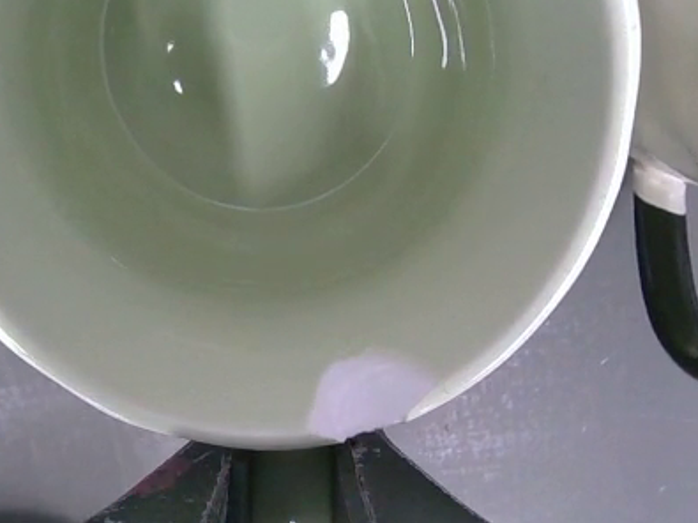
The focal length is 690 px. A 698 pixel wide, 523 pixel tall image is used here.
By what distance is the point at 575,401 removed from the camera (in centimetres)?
21.1

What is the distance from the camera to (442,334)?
108 mm

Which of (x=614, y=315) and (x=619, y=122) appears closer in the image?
(x=619, y=122)

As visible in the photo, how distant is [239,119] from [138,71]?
0.080 feet

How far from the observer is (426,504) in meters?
0.083

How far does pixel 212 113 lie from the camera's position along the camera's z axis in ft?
0.523

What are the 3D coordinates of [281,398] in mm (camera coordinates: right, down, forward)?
(-10, 21, 106)

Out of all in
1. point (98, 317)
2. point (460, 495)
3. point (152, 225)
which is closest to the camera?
point (98, 317)

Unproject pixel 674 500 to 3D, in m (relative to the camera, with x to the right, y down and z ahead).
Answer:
(0.107, 0.079, 0.228)

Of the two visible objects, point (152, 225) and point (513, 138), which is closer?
point (513, 138)

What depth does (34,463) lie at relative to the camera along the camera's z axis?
0.193 metres

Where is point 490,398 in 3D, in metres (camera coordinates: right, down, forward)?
(0.042, 0.041, 0.207)

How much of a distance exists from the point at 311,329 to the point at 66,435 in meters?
0.110

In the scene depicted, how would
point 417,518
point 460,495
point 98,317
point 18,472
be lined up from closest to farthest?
point 417,518
point 98,317
point 18,472
point 460,495

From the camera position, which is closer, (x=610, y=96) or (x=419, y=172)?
(x=610, y=96)

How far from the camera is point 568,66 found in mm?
98

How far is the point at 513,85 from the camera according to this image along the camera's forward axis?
4.54 inches

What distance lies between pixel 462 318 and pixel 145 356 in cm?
4.9

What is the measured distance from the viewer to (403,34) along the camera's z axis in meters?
0.151

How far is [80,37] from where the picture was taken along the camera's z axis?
0.133m

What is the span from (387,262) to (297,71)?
54mm

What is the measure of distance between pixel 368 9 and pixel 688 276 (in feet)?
0.307

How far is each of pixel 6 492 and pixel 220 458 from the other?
0.134m
